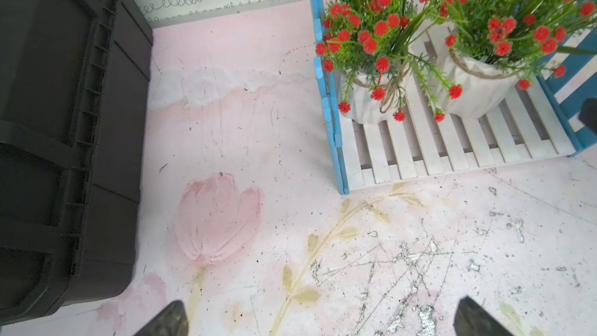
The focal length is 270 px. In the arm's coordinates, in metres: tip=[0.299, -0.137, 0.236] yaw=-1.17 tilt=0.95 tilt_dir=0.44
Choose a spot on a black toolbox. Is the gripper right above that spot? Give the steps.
Black toolbox: at (41, 107)
Spot straight below the gripper: (334, 313)
Gap right in the image ≈ -0.250 m
Gap up in the image ≈ 0.150 m
Image right, in the arm's axes = (cos(yaw), sin(yaw)) = (cos(-1.17), sin(-1.17)) = (0.390, -0.921)
Image up, in the arm's axes = (-sin(yaw), cos(yaw)) = (0.921, 0.390)
Move = gap right × image right + gap up × image up = -0.250 × (0.390, -0.921) + 0.150 × (0.921, 0.390) = (0.041, 0.289) m
New position = tip + move = (0.299, -0.137) + (0.041, 0.289) = (0.340, 0.152) m
Distance to move = √(0.041² + 0.289²) = 0.292 m
Lined up (within 0.02 m)? 0.292 ≥ 0.02, so no
